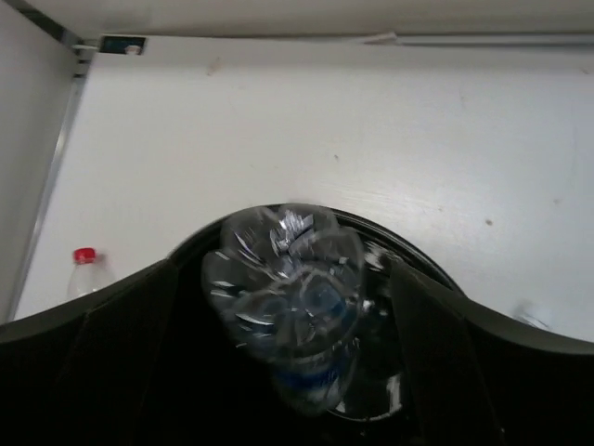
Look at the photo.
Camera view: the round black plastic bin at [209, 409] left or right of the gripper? Left, I think.
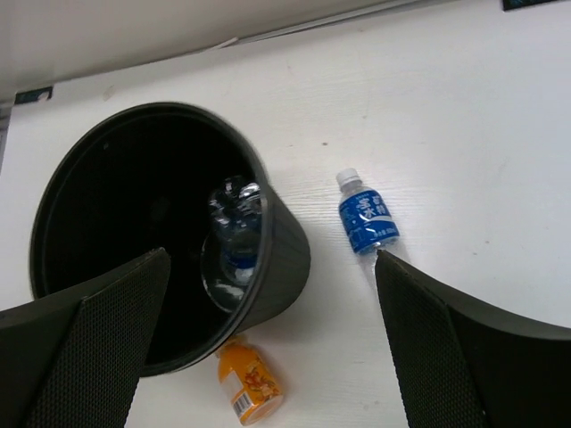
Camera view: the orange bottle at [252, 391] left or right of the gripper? Left, I think.
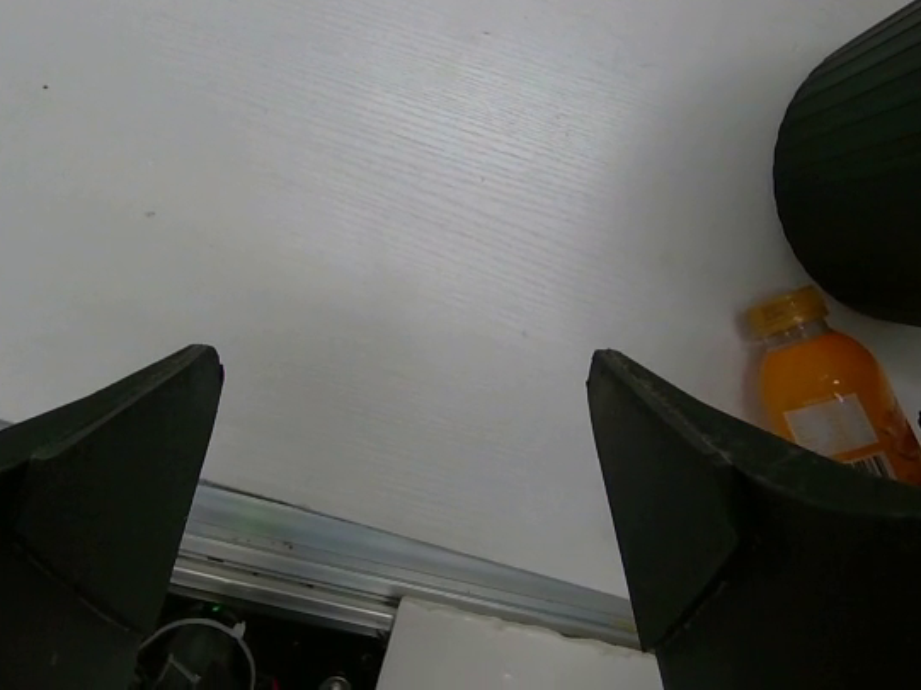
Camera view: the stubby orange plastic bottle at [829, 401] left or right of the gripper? Right, I think.
